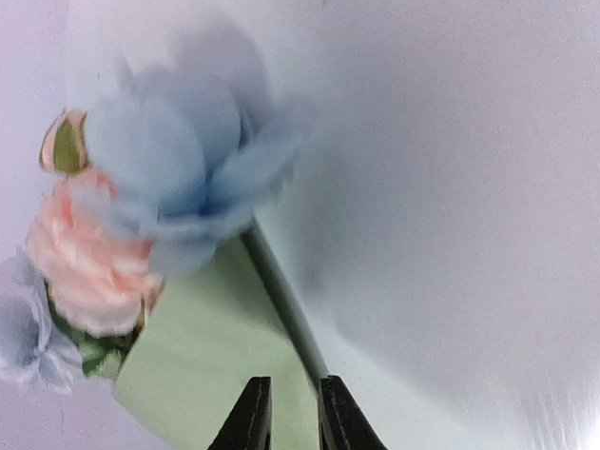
Could you estimate how far the spot at (492, 379) is from the camera?
=> 70 millimeters
what's the real distance the spot at (461, 349) to the spot at (339, 155)
=> 59 millimeters
Which lies at a shorter distance from the camera: the spot at (365, 79) or the spot at (307, 292)?
=> The spot at (365, 79)
How far would I have to move to get from the spot at (307, 292) to the spot at (512, 379) in a straight line?
=> 70 millimeters
How far is the spot at (512, 379) from where the picture was taken?
=> 65 millimeters
What's the distance between the spot at (365, 79) and the spot at (492, 379)?
=> 80 millimeters
What's the camera's distance to the spot at (461, 349)?
=> 74 millimeters
What depth would a depth sensor at the camera report for the spot at (280, 107)?
=> 83 millimeters
